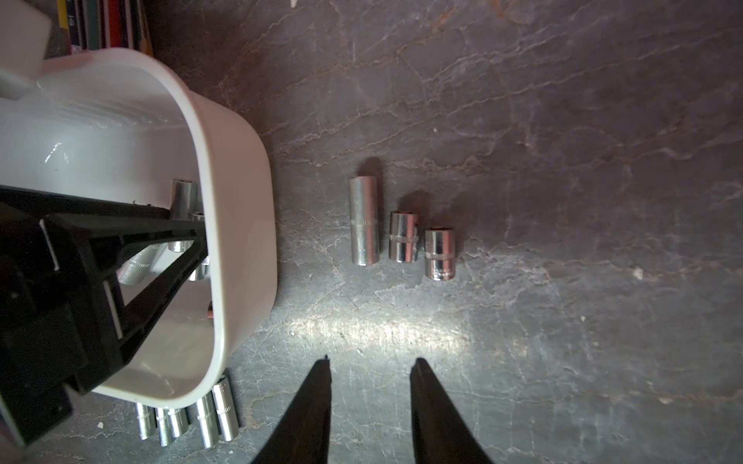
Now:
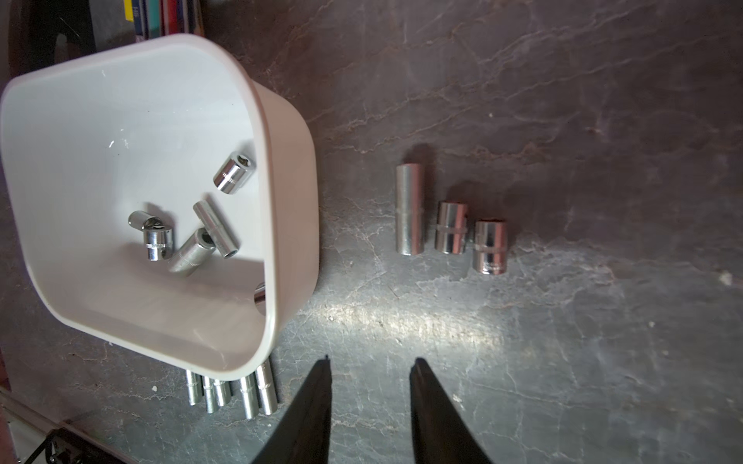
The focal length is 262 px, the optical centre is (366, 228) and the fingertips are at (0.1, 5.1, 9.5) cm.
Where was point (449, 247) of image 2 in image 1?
[401, 256]
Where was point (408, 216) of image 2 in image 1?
[363, 227]
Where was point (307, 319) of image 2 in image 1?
[268, 336]
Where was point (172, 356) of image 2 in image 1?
[119, 389]
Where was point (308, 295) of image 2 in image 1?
[267, 311]
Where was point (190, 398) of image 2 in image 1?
[142, 432]
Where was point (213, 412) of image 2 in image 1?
[168, 445]
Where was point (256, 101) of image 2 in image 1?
[197, 114]
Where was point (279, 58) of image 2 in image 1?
[232, 72]
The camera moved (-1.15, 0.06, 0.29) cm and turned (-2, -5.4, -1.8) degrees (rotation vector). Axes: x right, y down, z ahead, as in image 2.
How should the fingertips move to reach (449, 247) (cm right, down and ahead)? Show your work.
Match in image 1: (401, 256)
Lens distortion: small
With the camera's turn undone = (401, 256) rotated by (2, 5.4, 1.8) degrees = (426, 249)
Shift in x = 426 − 449 = -23 px
Pixels from centre = 426 − 366 = 60 px
Depth = (focal length × move right − pixels from centre × move ahead) ÷ shift = (262 × (-1.15) − 60 × 0.29) ÷ (-23) = (-301.3 − 17.4) ÷ (-23) = -318.7 ÷ (-23) = 13.9 cm
Right of the camera = (x − centre x) × depth ÷ focal length = (449 − 366) × 13.9 ÷ 262 = 4.4 cm
Down from the camera = (y − centre y) × depth ÷ focal length = (247 − 228) × 13.9 ÷ 262 = 1.0 cm
From the fingertips = (right, down, depth) − fingertips = (4.4, 1.0, 13.9) − (0.1, 5.1, 9.5) = (4.3, -4.1, 4.4) cm
Between the fingers? no
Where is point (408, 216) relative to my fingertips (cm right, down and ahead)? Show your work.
Match in image 1: (363, 227)
Lens distortion: small
With the camera's turn undone = (363, 227) rotated by (2, 5.4, 1.8) degrees = (388, 218)
Shift in x = 388 − 408 = -20 px
Pixels from centre = 388 − 366 = 22 px
Depth = (focal length × move right − pixels from centre × move ahead) ÷ shift = (262 × (-1.15) − 22 × 0.29) ÷ (-20) = (-301.3 − 6.38) ÷ (-20) = -307.68 ÷ (-20) = 15.4 cm
Right of the camera = (x − centre x) × depth ÷ focal length = (408 − 366) × 15.4 ÷ 262 = 2.5 cm
Down from the camera = (y − centre y) × depth ÷ focal length = (216 − 228) × 15.4 ÷ 262 = -0.7 cm
From the fingertips = (right, down, depth) − fingertips = (2.5, -0.7, 15.4) − (0.1, 5.1, 9.5) = (2.4, -5.8, 5.9) cm
Between the fingers? no
